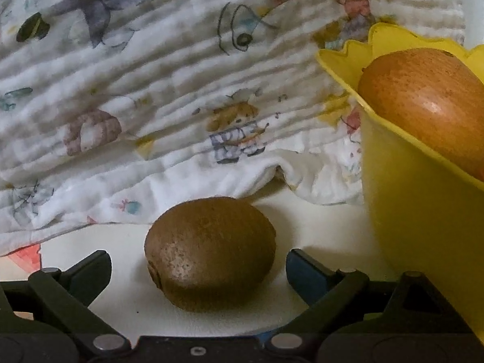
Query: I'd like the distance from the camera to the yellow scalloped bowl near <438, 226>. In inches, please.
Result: Estimated at 3.0 in.
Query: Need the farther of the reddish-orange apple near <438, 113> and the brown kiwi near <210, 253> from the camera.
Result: The brown kiwi lies farther out.
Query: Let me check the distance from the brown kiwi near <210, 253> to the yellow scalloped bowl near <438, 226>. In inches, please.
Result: Close to 3.7 in.
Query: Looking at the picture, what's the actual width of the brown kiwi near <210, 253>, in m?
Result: It's about 0.064 m across.
